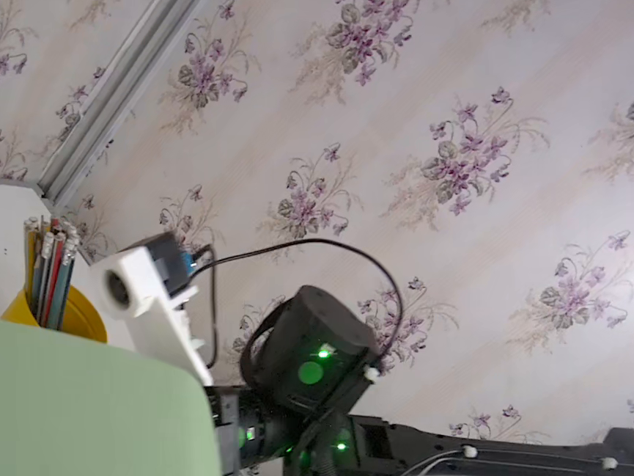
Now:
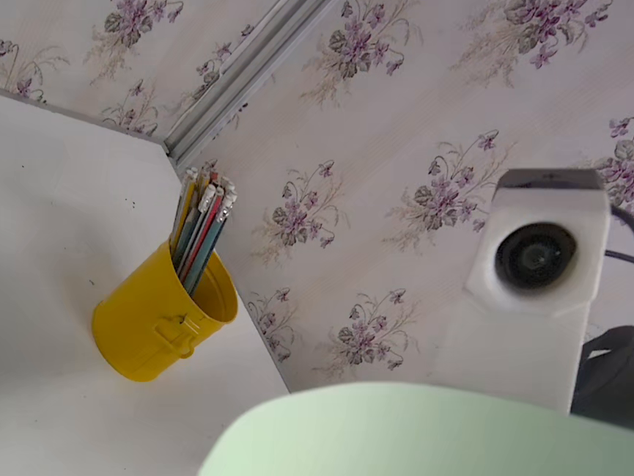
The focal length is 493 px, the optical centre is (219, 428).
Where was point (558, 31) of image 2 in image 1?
[373, 51]
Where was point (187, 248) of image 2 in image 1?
[41, 293]
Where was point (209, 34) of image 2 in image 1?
[60, 80]
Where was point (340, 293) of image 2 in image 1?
[227, 306]
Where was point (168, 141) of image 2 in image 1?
[42, 183]
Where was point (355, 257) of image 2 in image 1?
[236, 272]
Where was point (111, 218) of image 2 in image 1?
out of view
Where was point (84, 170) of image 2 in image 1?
out of view
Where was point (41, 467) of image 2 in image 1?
out of view
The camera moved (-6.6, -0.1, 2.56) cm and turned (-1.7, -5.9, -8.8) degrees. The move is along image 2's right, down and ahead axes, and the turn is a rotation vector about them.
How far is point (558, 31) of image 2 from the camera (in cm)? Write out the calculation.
In image 1: (373, 51)
Lens distortion: small, but non-square pixels can throw off triangulation
Estimated depth: about 59.7 cm
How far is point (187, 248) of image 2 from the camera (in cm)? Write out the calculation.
In image 1: (41, 293)
Lens distortion: small, but non-square pixels can throw off triangulation
Estimated depth: about 41.8 cm
